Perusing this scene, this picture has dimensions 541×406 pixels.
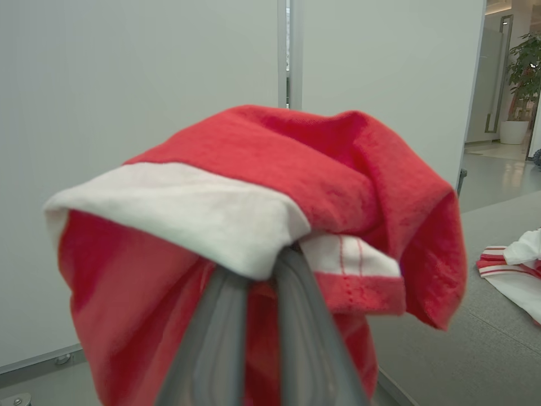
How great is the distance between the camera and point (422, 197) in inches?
3.88

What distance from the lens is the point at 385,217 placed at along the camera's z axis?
0.099 metres

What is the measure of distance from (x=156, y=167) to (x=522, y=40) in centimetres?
555.6

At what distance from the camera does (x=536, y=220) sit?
0.696 meters

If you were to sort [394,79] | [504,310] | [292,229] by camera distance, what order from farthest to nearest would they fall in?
1. [394,79]
2. [504,310]
3. [292,229]

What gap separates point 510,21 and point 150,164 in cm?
565.5

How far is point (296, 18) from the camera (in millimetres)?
757

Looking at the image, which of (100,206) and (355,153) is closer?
(100,206)

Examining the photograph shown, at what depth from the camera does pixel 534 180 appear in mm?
2689

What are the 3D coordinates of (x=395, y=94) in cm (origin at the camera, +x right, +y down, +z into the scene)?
(46.3, -40.3, 102.9)

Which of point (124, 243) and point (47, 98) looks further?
point (47, 98)

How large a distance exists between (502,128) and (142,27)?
537.4cm

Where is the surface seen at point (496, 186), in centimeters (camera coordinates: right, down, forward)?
(201.7, -14.4, 252.0)

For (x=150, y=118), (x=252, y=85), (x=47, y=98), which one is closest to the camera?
(x=47, y=98)

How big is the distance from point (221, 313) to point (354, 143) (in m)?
0.080

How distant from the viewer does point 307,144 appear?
0.363ft

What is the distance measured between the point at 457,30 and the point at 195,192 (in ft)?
4.886

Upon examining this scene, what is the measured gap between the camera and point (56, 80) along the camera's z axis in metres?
0.517

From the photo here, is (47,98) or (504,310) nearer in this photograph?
(504,310)

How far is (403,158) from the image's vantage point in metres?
0.104

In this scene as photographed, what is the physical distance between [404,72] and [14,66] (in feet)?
3.784

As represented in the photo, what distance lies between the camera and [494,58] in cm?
397.6

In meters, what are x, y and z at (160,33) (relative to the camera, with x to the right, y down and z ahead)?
(-0.248, -0.387, 0.595)
